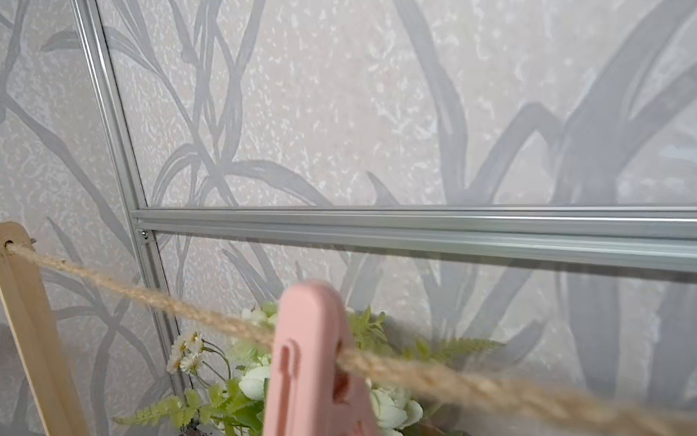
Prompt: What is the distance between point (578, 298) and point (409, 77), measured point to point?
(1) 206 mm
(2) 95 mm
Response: (1)

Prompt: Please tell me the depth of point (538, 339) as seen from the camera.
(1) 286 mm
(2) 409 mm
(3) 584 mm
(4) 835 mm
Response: (2)

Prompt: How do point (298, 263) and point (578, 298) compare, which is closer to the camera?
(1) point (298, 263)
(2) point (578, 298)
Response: (2)

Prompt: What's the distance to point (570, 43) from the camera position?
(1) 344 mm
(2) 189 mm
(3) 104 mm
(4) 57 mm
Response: (1)

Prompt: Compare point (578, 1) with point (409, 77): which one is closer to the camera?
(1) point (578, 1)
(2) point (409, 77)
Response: (1)

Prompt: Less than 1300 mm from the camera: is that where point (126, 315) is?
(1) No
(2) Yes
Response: (2)

